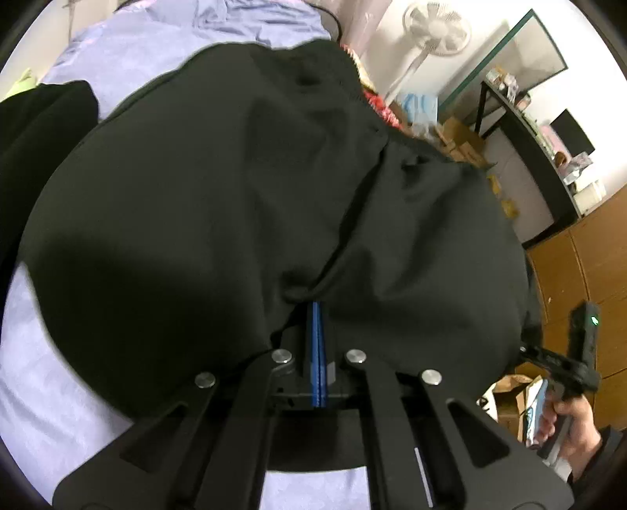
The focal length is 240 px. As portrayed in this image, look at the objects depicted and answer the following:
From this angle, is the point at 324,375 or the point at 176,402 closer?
the point at 176,402

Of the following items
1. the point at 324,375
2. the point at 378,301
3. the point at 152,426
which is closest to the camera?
the point at 152,426

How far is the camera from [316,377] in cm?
7.6

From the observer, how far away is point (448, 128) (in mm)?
1149

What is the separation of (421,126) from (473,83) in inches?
20.15

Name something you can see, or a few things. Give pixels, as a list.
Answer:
- large black garment (243, 188)
- standing fan (435, 28)
- black desk (521, 130)
- lavender bed sheet (51, 396)

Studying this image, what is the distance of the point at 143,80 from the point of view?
0.176 meters

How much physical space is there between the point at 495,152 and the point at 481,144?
0.649ft

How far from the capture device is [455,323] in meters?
0.124

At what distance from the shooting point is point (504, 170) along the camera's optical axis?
50.19 inches

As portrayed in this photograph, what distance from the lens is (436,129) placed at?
1.139 meters

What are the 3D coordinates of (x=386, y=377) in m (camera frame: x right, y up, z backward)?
(0.024, -0.041, -0.070)

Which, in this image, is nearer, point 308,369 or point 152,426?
point 152,426

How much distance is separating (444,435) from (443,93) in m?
1.695

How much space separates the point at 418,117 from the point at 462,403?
1471mm

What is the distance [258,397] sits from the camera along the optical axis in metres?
0.061

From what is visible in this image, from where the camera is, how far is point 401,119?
1.191 meters

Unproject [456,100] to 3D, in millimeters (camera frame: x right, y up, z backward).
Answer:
(906, 965, -1090)
